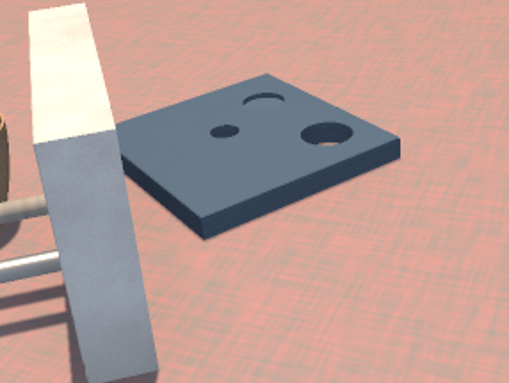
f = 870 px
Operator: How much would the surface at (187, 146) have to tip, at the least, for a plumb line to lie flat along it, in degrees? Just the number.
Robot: 90
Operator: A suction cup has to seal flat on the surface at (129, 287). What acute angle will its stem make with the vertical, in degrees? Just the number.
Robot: 90
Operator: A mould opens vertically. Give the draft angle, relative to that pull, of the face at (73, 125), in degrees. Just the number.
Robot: 90
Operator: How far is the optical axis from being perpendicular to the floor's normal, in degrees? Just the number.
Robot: 30
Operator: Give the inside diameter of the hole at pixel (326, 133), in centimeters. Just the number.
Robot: 3
